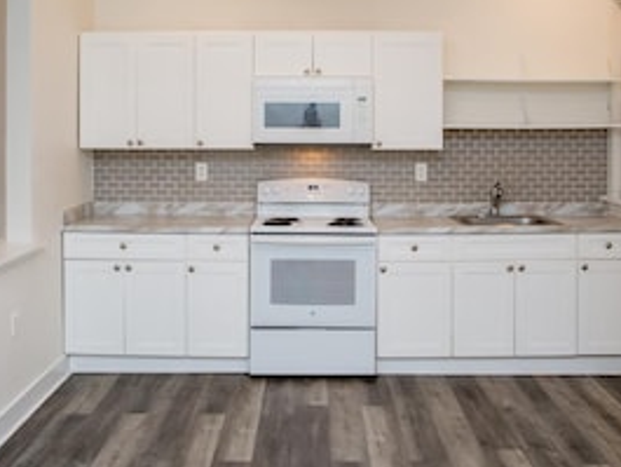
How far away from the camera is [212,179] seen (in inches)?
170

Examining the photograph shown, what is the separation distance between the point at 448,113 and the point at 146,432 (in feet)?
8.48

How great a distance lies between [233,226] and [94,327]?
994mm

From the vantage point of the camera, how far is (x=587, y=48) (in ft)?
13.7

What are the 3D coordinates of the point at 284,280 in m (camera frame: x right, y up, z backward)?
(-0.15, -0.25, -3.84)

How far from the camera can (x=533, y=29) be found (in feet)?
13.6

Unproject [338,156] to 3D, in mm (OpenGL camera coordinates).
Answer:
(187, 533, -4297)

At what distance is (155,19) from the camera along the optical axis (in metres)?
4.12

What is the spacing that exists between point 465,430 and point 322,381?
3.02 ft

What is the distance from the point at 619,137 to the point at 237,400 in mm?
2935

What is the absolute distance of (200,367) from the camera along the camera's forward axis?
4.01 meters

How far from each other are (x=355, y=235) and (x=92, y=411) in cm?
167

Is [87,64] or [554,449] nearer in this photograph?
[554,449]

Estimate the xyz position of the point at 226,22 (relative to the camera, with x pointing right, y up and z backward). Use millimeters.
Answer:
(-556, 1399, -4119)

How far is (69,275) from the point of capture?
388cm

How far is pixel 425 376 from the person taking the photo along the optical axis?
13.0 feet

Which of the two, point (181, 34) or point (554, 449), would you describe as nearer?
point (554, 449)

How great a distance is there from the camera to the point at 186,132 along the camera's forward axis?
3992mm

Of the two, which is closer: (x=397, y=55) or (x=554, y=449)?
(x=554, y=449)

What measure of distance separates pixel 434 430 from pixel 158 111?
7.82 feet

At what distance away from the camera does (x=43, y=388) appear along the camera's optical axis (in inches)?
143
